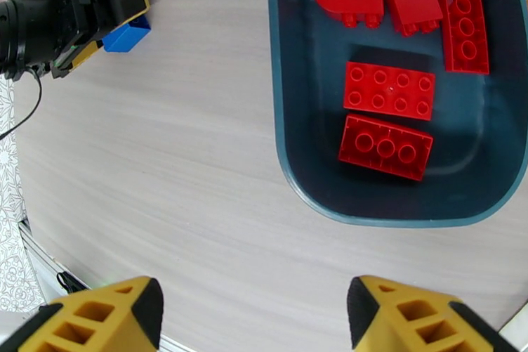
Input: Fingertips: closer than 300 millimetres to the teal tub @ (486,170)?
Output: Yes.
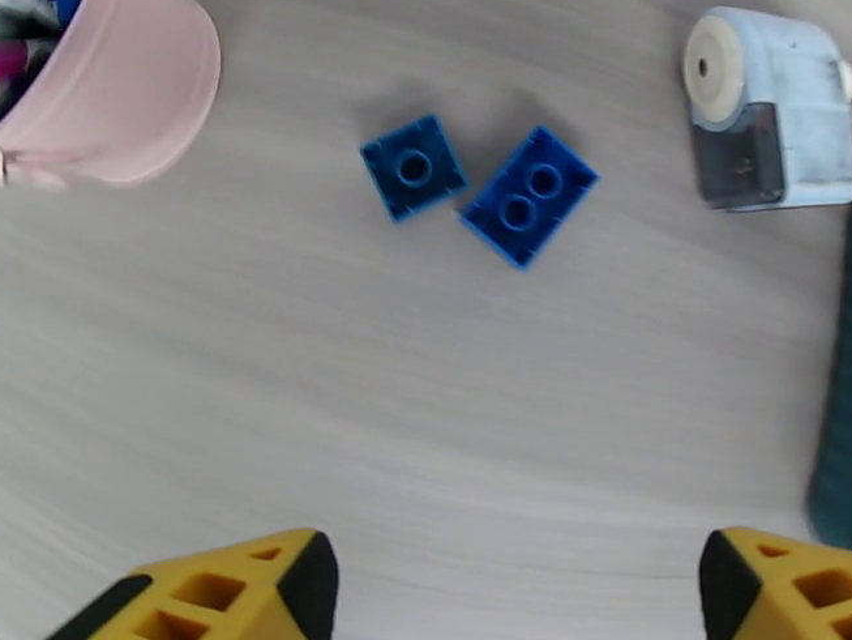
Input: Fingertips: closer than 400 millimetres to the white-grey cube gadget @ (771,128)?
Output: Yes.
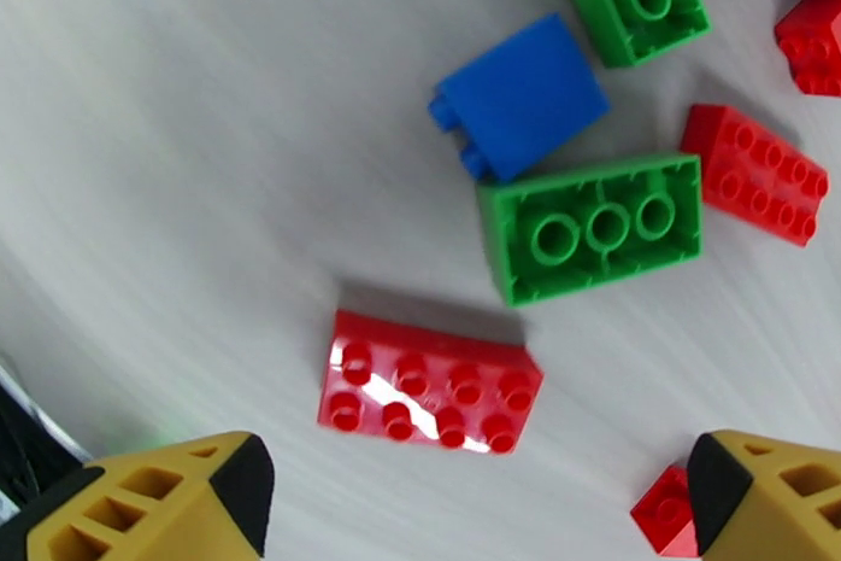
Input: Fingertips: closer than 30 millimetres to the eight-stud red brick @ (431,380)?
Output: No.
